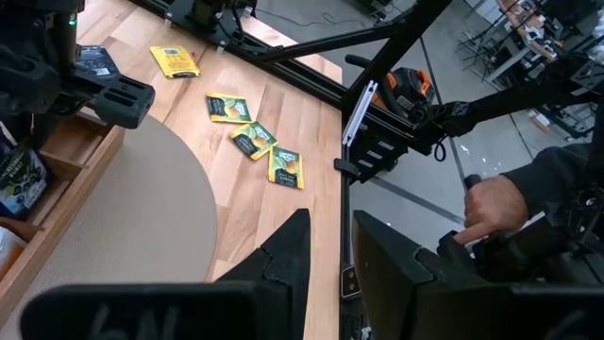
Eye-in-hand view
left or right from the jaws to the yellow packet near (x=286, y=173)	left
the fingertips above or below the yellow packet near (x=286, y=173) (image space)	below
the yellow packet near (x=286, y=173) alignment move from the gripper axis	4.4 centimeters to the left; 13.1 centimeters down
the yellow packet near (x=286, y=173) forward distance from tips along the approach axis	41.4 centimeters
